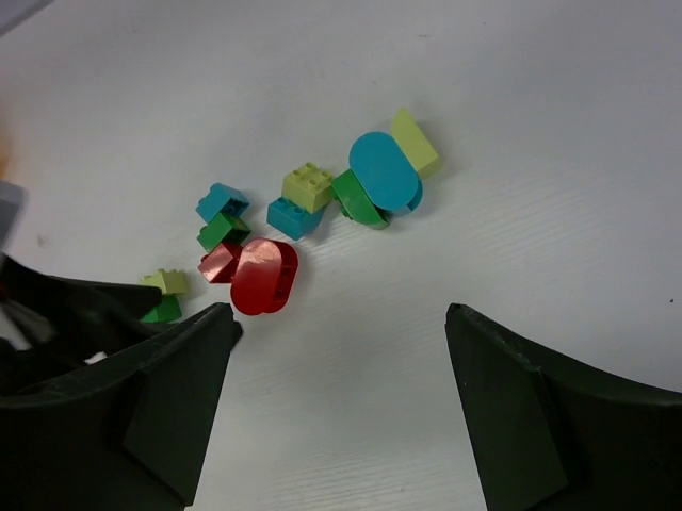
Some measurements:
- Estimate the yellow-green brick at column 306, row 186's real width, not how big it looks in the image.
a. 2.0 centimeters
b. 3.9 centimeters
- b
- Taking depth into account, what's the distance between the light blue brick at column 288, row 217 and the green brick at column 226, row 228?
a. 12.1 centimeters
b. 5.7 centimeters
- b
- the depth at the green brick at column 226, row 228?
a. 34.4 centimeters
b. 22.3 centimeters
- a
